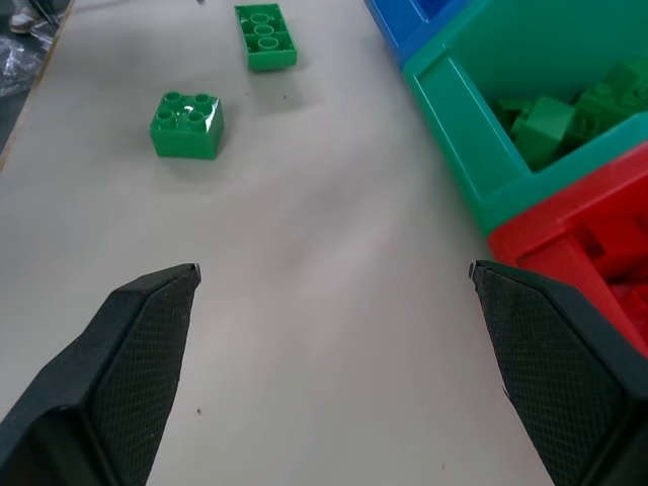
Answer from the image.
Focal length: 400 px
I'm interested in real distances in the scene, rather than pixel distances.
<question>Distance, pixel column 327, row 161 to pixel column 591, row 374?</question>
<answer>0.19 m</answer>
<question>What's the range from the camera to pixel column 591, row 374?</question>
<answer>0.06 m</answer>
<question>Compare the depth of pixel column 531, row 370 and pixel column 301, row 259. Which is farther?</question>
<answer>pixel column 301, row 259</answer>
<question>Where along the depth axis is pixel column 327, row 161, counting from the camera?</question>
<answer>0.24 m</answer>
